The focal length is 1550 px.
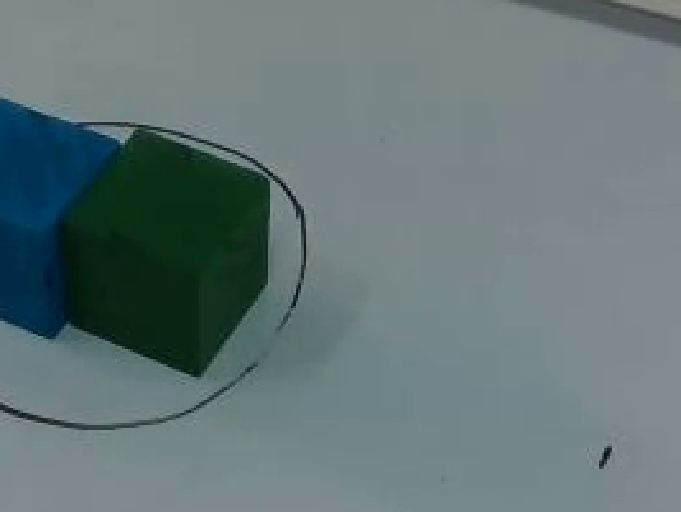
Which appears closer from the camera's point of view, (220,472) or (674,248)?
(220,472)

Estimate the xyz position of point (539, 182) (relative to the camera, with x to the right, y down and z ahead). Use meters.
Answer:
(0.071, -0.026, 0.578)

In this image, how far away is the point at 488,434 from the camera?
0.490 metres

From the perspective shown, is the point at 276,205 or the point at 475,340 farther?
the point at 276,205

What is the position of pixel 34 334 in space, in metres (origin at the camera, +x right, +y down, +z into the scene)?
(-0.101, 0.026, 0.507)

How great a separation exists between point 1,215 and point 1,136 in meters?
0.038

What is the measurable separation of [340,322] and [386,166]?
8.2 cm

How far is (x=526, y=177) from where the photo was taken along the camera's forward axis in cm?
57.9

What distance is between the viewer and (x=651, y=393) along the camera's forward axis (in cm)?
50.8

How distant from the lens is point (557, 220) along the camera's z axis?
563mm

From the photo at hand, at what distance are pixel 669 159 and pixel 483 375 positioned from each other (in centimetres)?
13.2

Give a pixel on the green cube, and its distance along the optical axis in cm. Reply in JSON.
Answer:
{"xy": [172, 258], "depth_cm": 46.7}

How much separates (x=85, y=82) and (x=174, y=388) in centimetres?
16.4

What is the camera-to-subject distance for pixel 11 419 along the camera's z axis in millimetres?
483

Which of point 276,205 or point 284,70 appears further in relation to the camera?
point 284,70

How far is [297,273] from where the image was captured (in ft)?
1.760

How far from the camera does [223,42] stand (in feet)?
2.064

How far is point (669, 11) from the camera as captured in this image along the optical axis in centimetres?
66.5
